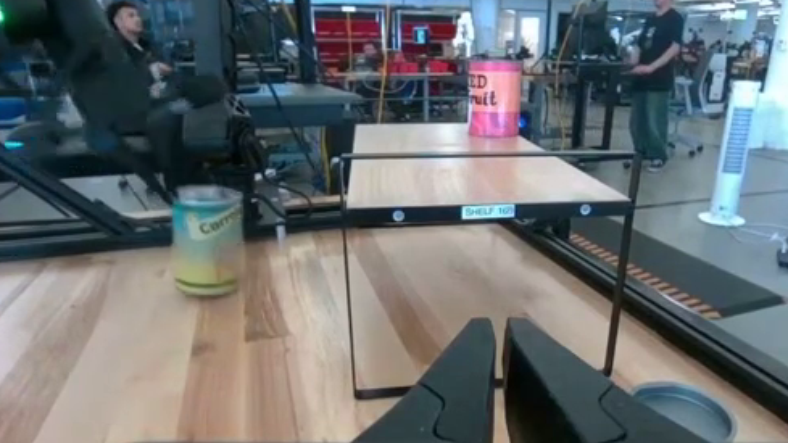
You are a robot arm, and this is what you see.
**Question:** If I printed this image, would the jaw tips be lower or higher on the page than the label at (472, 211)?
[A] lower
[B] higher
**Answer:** A

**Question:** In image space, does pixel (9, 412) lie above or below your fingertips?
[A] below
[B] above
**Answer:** A

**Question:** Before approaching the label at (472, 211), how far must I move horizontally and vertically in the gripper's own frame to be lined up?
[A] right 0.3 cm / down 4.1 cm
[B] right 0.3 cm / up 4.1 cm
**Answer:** A

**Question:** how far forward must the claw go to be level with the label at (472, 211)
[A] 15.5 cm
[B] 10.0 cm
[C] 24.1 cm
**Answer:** C

